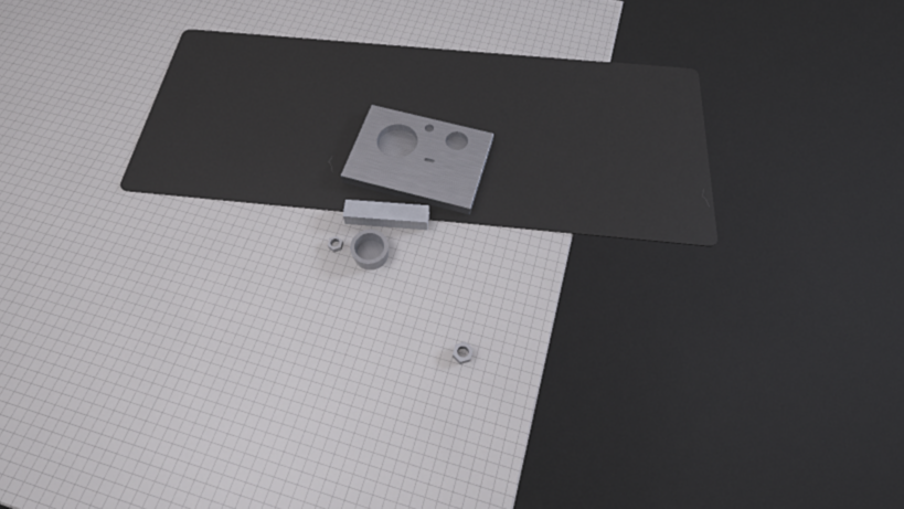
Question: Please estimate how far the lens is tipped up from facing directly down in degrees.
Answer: About 26 deg.

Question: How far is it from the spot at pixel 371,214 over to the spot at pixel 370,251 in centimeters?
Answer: About 3.4cm.

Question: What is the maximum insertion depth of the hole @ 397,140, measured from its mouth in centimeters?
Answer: About 1.0cm.

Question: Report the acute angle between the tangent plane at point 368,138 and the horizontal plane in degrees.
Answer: About 0 deg.

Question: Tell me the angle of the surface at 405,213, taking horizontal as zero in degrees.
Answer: About 0 deg.

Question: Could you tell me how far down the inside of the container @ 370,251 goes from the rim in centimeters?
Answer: About 1.4cm.

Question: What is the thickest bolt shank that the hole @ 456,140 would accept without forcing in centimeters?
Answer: About 2.3cm.

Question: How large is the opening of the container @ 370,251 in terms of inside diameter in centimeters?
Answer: About 2.8cm.

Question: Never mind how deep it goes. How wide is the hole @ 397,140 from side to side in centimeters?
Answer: About 4.2cm.

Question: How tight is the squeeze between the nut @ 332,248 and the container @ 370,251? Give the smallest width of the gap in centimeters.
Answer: About 1.1cm.

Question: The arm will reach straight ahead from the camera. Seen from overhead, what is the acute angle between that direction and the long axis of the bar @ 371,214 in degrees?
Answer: About 88 deg.

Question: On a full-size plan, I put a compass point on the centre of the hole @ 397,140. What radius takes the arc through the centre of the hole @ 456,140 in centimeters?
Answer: About 6.0cm.

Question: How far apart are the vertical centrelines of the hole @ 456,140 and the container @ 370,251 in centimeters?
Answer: About 14.6cm.

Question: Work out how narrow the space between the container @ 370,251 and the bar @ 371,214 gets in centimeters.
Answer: About 1.2cm.

